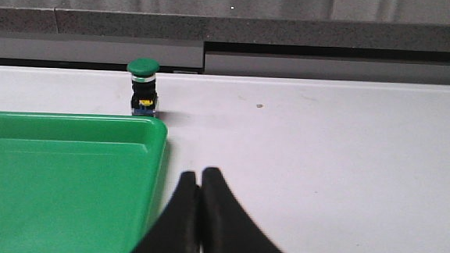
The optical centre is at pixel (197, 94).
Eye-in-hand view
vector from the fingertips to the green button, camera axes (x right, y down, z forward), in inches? (-2.6, -2.5, 13.0)
